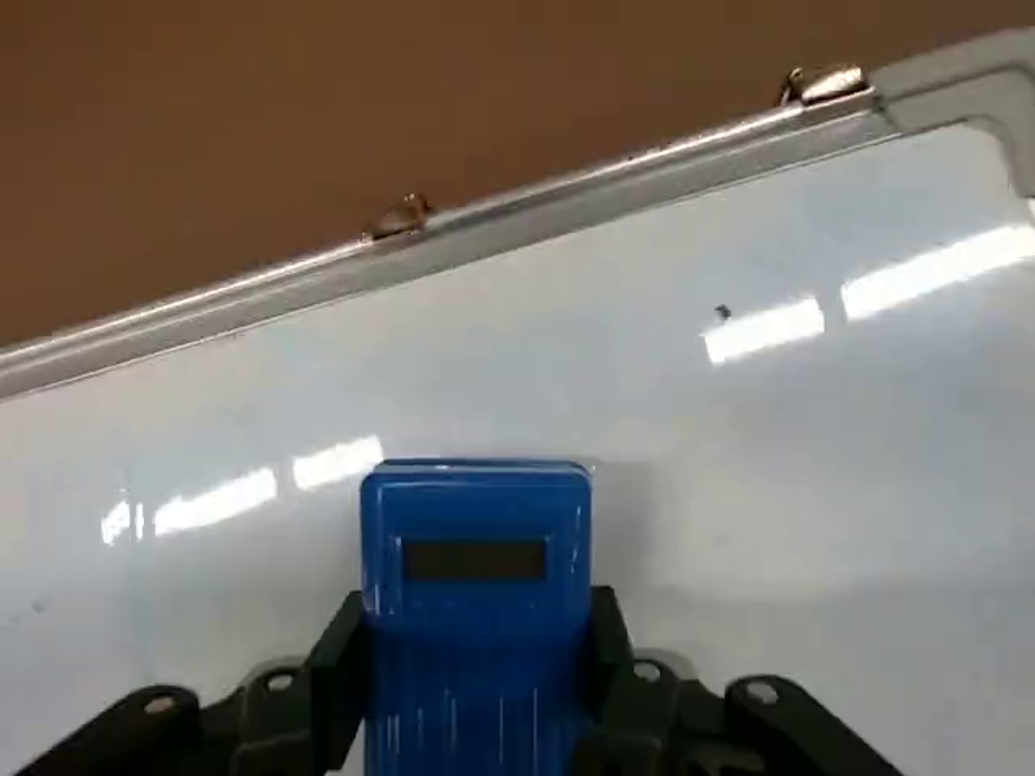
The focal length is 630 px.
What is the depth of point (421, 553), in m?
0.131
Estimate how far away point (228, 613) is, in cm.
18.3
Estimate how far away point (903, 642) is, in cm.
15.2
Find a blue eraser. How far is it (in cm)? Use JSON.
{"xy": [476, 556], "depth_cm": 13.1}
